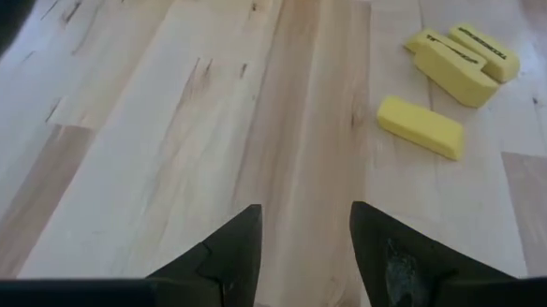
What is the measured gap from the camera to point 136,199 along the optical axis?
17.8 centimetres

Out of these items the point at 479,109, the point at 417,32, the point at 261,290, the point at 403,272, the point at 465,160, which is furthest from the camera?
the point at 417,32

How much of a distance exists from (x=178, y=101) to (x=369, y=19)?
176 mm

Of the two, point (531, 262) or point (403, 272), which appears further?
point (531, 262)

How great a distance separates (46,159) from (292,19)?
21.1 centimetres

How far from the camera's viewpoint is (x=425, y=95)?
0.22 meters

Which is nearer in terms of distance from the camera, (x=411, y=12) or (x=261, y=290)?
(x=261, y=290)

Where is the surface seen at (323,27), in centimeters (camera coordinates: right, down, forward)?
(4.2, -10.6, 25.7)

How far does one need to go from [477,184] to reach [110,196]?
0.22m

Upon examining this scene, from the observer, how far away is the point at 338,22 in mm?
260

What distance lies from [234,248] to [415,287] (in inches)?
1.60

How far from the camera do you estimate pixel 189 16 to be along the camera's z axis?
0.869ft

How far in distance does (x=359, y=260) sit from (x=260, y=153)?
0.361 feet

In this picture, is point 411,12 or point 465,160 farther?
point 411,12

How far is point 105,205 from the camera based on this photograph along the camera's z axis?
0.579ft

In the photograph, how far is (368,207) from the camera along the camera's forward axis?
100mm

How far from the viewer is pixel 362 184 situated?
0.18 meters

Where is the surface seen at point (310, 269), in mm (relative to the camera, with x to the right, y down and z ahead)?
(19, 61, 157)

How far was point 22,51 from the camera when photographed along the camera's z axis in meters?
0.24

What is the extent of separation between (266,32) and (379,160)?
143 millimetres

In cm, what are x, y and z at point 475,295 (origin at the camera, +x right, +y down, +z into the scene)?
(3.2, 2.3, 4.7)

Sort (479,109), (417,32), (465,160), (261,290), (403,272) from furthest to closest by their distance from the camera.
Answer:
(417,32) → (479,109) → (465,160) → (261,290) → (403,272)

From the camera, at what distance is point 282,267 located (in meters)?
0.16
